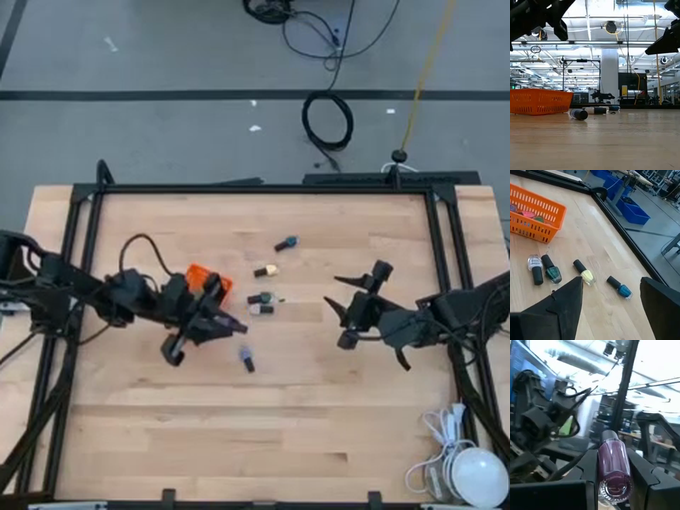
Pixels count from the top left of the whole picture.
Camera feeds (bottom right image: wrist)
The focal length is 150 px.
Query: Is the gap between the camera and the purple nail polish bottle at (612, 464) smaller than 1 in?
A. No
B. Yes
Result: A.
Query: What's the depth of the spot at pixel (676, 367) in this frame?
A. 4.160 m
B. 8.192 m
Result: A.
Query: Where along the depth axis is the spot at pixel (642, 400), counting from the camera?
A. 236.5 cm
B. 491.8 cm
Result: B.
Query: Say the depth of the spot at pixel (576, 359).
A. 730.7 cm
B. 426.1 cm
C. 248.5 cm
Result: B.
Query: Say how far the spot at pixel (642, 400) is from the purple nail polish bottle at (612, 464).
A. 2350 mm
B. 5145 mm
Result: B.
